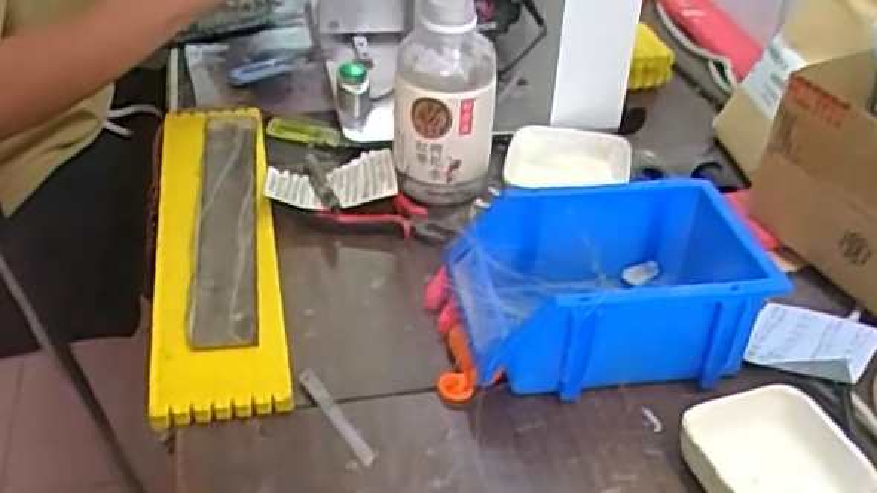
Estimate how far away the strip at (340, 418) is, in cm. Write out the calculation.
Endpoints: (301, 370), (371, 463)
Real size: about 6.9 cm
Size in pixels = sqrt((371 - 301)^2 + (463 - 370)^2) = 116 px
Focal length: about 880 px
Depth = focal length * real size / size in pixels = 880 * 6.9 / 116 = 52.3 cm
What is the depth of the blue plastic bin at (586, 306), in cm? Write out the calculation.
Endpoints: (457, 304), (789, 280)
Real size: about 21.7 cm
Size in pixels = sqrt((789 - 457)^2 + (304 - 280)^2) = 333 px
Depth = focal length * real size / size in pixels = 880 * 21.7 / 333 = 57.3 cm
